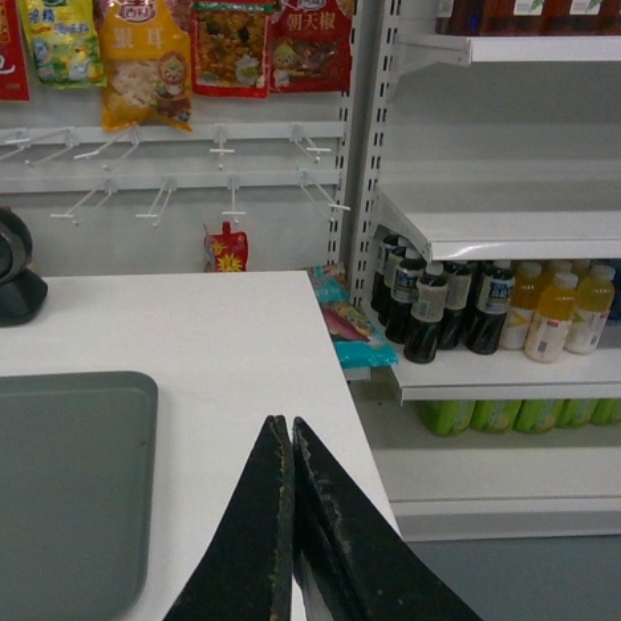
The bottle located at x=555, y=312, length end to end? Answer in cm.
Estimated 18.7 cm.
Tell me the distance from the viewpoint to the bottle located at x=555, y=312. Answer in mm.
1018 mm.
